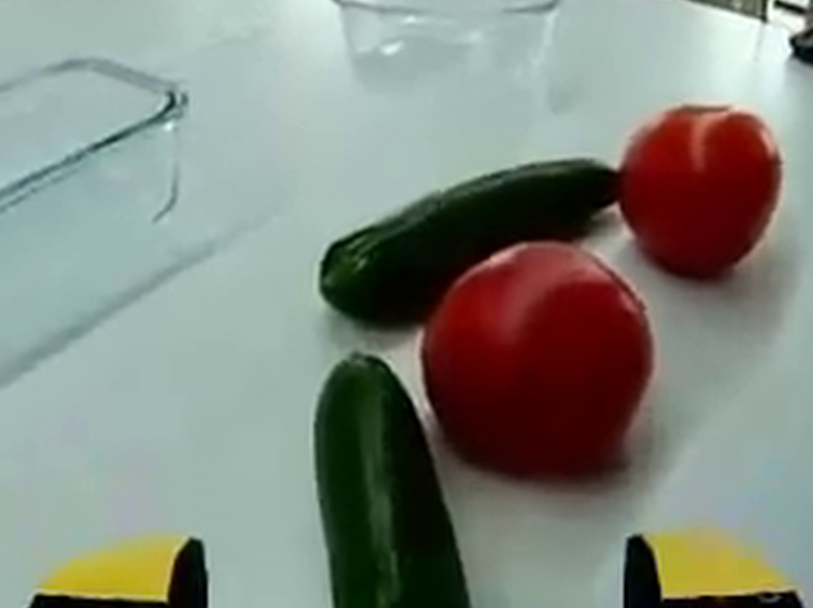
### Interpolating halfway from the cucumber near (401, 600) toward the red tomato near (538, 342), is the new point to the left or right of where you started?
right

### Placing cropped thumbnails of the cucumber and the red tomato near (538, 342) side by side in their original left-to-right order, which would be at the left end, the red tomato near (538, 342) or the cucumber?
the cucumber

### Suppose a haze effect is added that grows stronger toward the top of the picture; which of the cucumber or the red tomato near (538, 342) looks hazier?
the red tomato

